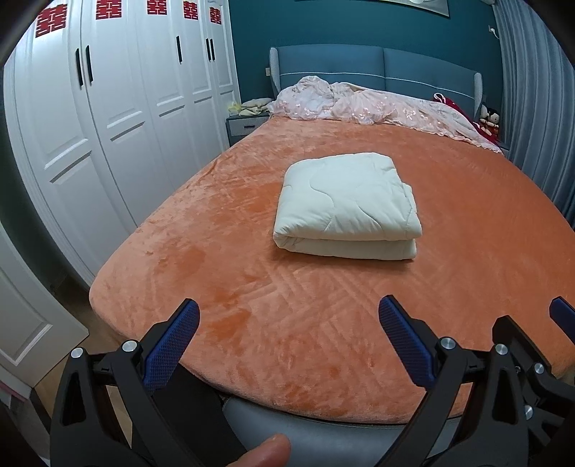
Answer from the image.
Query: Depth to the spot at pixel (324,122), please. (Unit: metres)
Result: 1.25 metres
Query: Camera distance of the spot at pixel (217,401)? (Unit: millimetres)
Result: 241 millimetres
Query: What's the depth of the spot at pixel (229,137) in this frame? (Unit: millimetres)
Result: 1929 millimetres
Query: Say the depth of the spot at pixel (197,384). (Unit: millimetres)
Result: 243 millimetres
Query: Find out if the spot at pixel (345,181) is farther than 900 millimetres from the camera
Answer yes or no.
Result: no
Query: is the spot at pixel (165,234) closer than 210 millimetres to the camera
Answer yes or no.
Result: no
